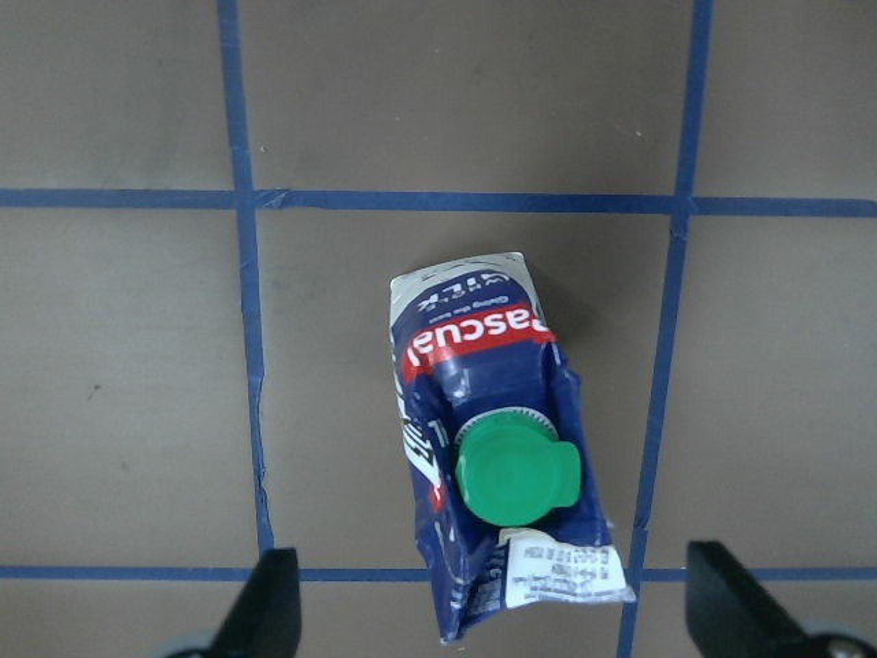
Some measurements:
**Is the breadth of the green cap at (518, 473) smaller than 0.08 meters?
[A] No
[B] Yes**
[B]

